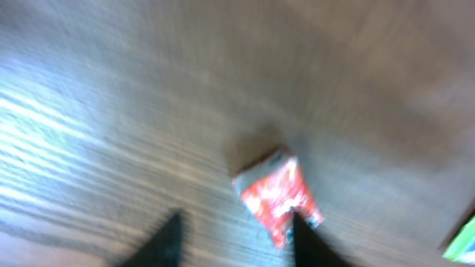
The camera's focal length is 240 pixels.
Query: The pale green packet is the target. How far do I shift sideways and vertically to align (cm)? Return JSON. Count right and up as positive.
Result: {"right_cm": 28.8, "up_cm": -20.4}
